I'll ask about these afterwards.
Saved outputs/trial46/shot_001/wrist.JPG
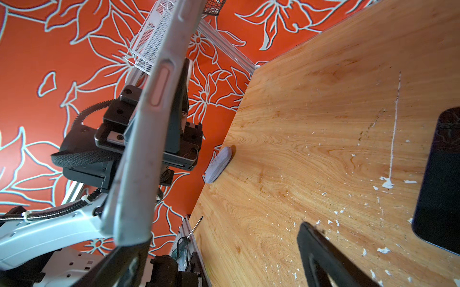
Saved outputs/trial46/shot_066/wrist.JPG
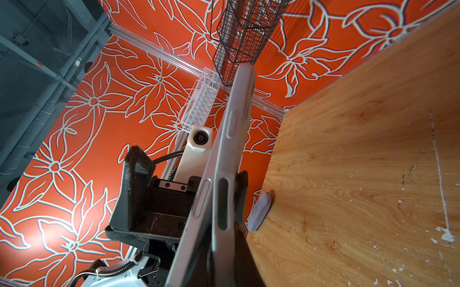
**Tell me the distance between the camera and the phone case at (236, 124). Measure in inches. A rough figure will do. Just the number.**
3

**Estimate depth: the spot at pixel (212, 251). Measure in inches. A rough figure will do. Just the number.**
3

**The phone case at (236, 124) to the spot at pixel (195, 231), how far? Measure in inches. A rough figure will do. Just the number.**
2

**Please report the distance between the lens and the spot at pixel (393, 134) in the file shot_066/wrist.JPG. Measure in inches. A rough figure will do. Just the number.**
11

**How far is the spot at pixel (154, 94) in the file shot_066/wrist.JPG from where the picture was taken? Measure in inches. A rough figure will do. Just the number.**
31

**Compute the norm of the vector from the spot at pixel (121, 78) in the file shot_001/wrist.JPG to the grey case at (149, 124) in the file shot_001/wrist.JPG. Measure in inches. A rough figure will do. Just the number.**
27

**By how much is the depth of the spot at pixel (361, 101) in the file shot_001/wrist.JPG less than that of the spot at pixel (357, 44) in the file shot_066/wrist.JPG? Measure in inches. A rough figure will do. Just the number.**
6

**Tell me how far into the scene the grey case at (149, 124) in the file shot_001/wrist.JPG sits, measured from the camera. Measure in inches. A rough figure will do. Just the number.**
2

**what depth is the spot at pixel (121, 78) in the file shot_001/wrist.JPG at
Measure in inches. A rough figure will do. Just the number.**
24

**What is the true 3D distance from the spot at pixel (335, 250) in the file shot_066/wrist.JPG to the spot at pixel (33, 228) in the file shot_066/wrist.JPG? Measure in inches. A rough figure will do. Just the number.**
39

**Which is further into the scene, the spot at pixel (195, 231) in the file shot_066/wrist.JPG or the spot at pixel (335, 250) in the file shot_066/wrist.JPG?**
spot at pixel (335, 250) in the file shot_066/wrist.JPG

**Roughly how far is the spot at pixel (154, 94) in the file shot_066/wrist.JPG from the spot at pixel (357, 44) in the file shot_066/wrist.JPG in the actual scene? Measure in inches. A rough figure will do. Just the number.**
31

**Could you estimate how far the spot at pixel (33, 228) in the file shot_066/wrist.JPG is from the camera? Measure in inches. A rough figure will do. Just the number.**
24

